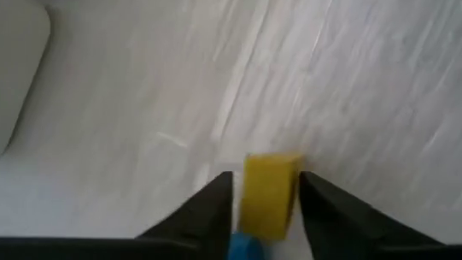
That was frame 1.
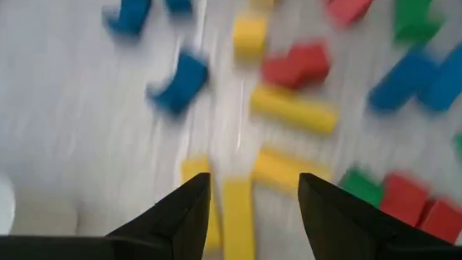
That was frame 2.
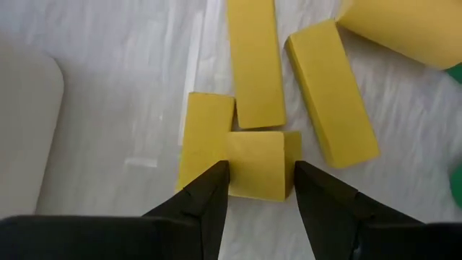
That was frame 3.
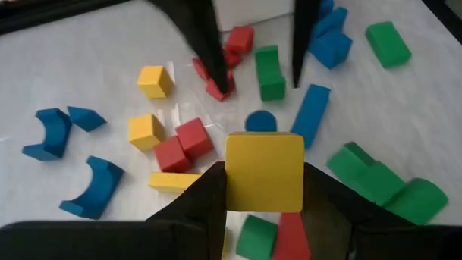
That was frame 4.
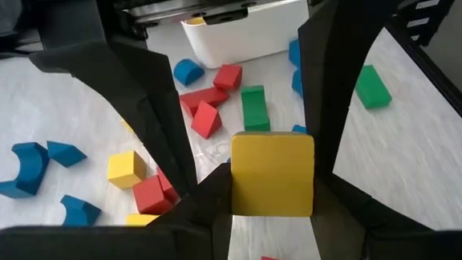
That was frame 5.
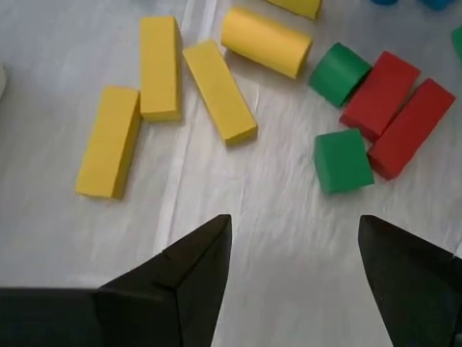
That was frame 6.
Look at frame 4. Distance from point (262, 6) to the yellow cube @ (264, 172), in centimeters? 31.8
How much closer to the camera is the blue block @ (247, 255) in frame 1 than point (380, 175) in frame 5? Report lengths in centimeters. 13.3
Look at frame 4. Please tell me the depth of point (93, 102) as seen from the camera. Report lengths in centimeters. 35.2
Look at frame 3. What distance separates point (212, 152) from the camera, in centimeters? 11.4
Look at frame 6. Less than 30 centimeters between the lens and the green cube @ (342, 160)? yes
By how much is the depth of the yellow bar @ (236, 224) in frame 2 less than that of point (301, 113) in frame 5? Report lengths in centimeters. 11.5
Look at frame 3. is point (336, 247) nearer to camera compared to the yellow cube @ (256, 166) yes
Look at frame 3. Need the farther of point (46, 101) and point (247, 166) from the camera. point (46, 101)
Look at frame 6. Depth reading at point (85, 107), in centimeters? 23.7
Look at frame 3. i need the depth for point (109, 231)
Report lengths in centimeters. 3.6
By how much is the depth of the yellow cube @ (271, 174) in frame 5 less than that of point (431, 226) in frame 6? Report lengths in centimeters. 10.5
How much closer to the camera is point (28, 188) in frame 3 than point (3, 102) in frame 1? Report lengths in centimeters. 5.0
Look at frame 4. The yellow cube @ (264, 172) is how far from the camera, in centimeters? 9.5
